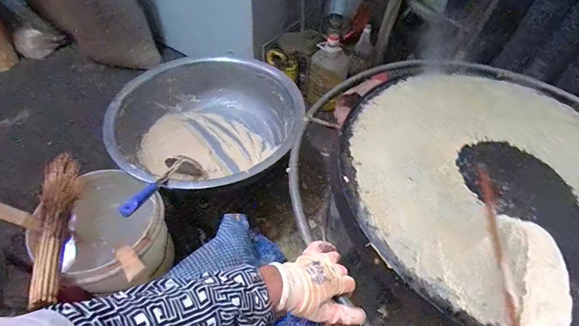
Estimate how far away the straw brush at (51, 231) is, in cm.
67.9
